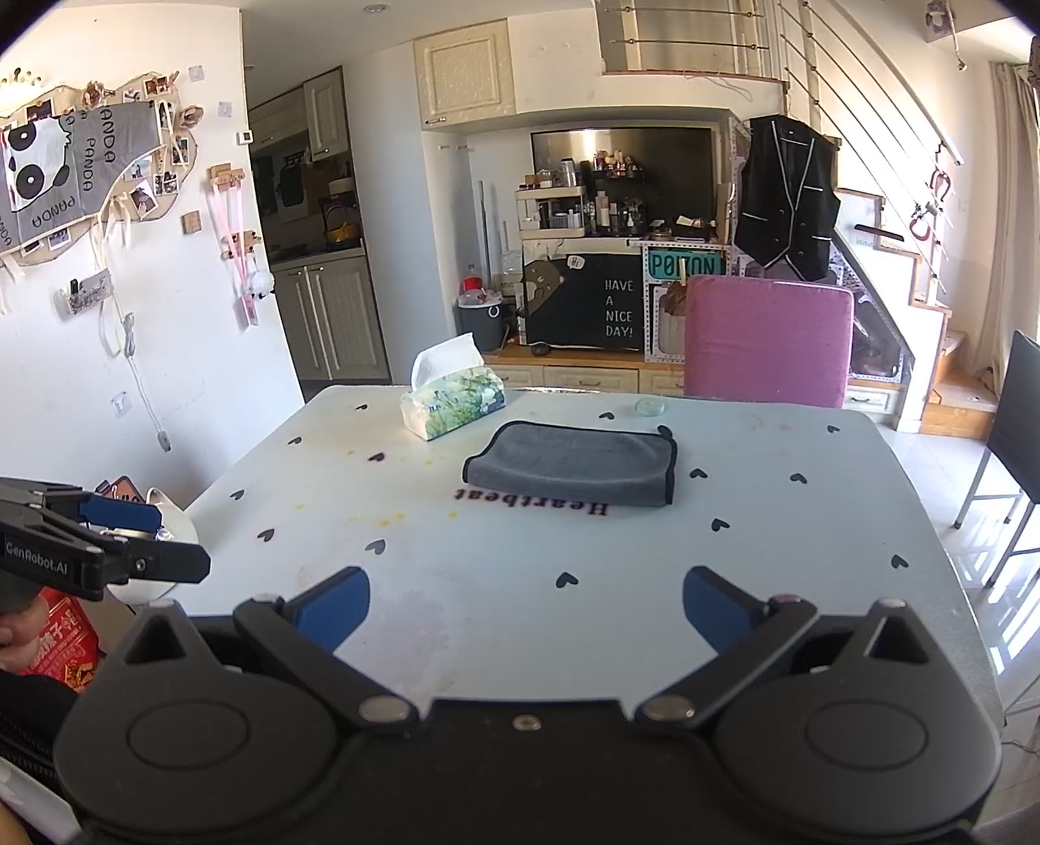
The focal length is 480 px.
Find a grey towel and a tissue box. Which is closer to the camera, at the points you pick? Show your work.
Grey towel: pixel (528, 459), depth ≈ 74.0 cm
Tissue box: pixel (442, 406), depth ≈ 81.5 cm
Depths: 74.0 < 81.5
Closer: grey towel
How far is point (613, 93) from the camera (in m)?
1.625
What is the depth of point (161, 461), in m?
1.011
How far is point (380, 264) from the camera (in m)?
2.384
